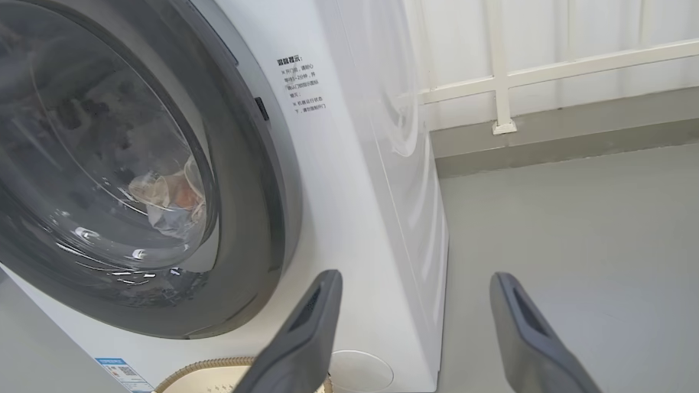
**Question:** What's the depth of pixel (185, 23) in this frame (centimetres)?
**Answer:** Roughly 28.0 centimetres from the viewpoint.

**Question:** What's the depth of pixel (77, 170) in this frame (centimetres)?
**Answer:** Roughly 53.2 centimetres from the viewpoint.

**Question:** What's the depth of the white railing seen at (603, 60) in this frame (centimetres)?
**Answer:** Roughly 89.1 centimetres from the viewpoint.

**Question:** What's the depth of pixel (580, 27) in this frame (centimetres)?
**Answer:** Roughly 90.5 centimetres from the viewpoint.

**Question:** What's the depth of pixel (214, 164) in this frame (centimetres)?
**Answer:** Roughly 33.3 centimetres from the viewpoint.

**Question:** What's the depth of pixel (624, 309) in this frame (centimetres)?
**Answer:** Roughly 50.4 centimetres from the viewpoint.

